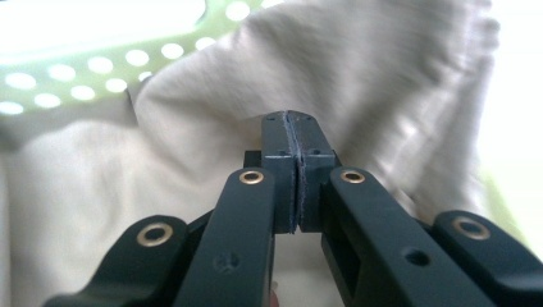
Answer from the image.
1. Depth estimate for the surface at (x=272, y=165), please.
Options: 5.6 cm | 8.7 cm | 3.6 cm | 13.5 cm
8.7 cm
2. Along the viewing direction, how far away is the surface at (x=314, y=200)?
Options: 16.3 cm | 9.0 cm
9.0 cm
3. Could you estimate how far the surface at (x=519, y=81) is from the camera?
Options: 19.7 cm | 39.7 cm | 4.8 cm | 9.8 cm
19.7 cm
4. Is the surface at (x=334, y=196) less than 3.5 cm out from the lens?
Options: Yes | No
No
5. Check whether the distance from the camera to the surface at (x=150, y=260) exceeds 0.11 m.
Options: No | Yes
No
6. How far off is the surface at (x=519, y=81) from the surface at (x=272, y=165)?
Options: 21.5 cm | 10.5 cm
21.5 cm
